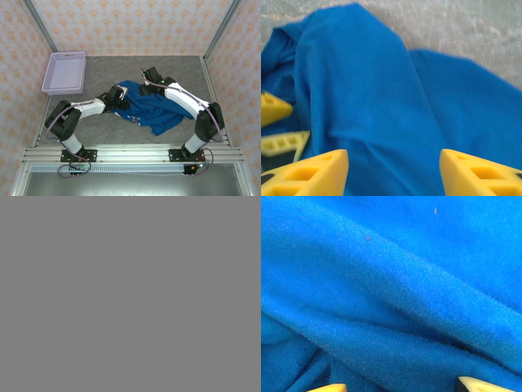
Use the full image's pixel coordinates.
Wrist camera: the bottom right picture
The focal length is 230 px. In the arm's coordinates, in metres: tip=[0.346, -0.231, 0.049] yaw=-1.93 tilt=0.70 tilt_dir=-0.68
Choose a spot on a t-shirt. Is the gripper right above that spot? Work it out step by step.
T-shirt: at (406, 281)
Going straight down, the gripper lands at: (400, 389)
Error right in the image: about -0.002 m
Error up in the image: about 0.039 m
Image right, in the arm's axes = (cos(yaw), sin(yaw)) = (cos(-1.93), sin(-1.93)) = (-0.352, -0.936)
Image up, in the arm's axes = (-sin(yaw), cos(yaw)) = (0.936, -0.352)
Move = error right * image right + error up * image up = -0.002 * (-0.352, -0.936) + 0.039 * (0.936, -0.352) = (0.037, -0.012) m
New position = tip + move = (0.346, -0.231) + (0.037, -0.012) = (0.383, -0.243) m
Distance to move = sqrt(0.037^2 + (-0.012)^2) = 0.039 m
Lined up (within 0.02 m)? 0.039 >= 0.02, so no
